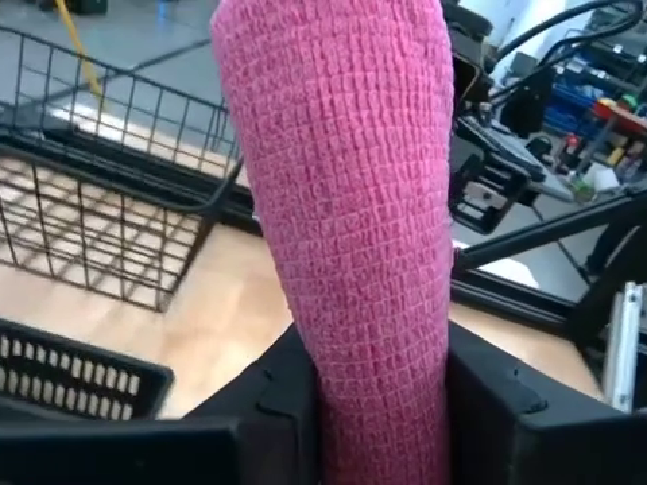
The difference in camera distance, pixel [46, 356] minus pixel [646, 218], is -9.0 inches.
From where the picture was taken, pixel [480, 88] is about 11.8 inches away.
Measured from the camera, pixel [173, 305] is 15.0 inches away.
